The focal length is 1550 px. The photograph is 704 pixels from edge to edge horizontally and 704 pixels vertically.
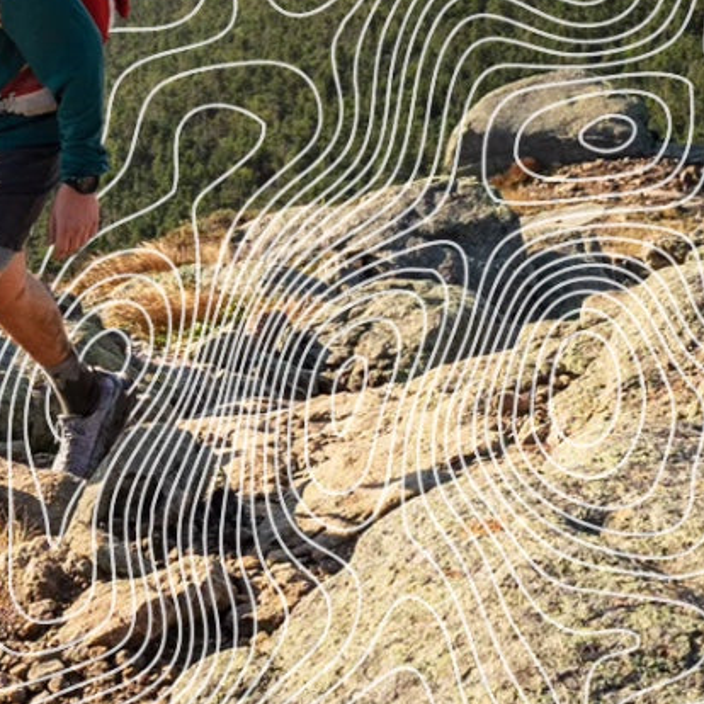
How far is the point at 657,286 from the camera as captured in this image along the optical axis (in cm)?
768

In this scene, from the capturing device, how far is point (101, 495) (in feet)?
22.3

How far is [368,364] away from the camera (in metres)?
8.12

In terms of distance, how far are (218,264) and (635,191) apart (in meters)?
2.89

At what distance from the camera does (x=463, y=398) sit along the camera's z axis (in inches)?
292

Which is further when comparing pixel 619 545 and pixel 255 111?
pixel 255 111

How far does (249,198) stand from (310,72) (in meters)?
0.71

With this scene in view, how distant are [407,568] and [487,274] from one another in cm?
323

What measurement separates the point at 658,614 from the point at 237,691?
1.55m

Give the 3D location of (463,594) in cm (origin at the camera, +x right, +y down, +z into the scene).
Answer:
(40, 87, 554)

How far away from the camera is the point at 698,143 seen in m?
13.7

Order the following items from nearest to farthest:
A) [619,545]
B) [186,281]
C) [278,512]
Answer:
[619,545]
[278,512]
[186,281]

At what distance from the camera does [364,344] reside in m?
8.23

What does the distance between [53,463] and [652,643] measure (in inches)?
137

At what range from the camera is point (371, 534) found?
6260mm

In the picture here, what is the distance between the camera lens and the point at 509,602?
541cm

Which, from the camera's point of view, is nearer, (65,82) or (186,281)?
(65,82)

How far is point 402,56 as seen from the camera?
722 cm

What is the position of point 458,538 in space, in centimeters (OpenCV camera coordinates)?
(41, 71, 591)

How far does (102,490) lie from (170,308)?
4.22ft

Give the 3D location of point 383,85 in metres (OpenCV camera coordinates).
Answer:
(0.16, -1.24, 7.43)

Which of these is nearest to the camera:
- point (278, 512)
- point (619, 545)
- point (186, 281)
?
point (619, 545)
